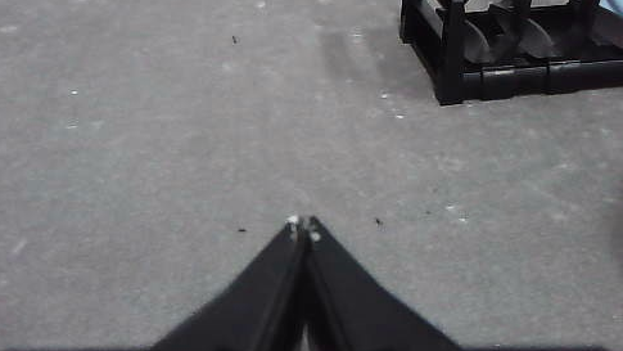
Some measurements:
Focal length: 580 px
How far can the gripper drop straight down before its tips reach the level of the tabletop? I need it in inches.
4.7
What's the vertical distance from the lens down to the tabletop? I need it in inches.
8.3
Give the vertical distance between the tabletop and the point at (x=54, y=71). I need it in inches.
0.0
